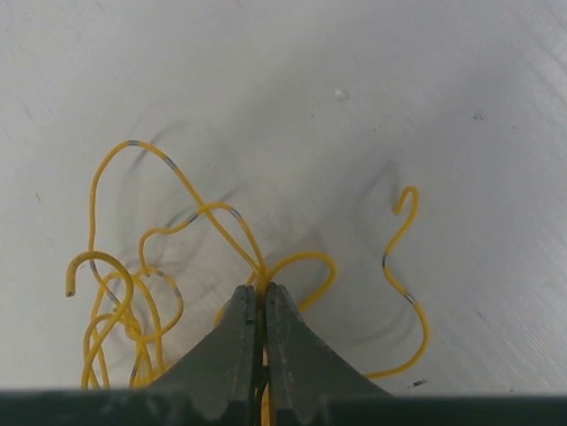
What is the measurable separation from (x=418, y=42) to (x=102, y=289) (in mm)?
129

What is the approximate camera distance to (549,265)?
0.417 ft

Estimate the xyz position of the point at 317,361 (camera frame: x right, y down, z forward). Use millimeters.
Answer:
(6, 26, 89)

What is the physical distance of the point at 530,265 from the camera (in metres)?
0.13

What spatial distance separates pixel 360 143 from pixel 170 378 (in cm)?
8.2

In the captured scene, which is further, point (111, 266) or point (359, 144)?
point (111, 266)

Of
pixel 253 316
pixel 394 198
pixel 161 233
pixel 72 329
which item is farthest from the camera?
pixel 72 329

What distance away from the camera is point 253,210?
0.15m

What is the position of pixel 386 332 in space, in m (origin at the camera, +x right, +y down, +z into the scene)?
(0.029, 0.034, 0.145)

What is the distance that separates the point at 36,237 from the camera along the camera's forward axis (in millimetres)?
186

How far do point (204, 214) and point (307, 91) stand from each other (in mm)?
49

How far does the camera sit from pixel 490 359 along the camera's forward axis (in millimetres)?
136

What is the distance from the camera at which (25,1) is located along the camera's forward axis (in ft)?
0.56

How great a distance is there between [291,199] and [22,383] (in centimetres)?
14.2

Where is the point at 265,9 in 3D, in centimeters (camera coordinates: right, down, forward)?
(-0.5, -5.5, 14.1)

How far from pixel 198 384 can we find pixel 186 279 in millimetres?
90

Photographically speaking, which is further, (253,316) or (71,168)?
(71,168)

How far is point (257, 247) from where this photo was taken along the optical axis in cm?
15.4

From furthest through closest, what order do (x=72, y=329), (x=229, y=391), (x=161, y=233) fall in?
1. (x=72, y=329)
2. (x=161, y=233)
3. (x=229, y=391)

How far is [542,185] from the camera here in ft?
0.41

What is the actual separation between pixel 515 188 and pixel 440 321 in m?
0.04

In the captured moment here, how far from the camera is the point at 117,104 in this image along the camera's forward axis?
163 mm

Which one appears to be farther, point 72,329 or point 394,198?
point 72,329
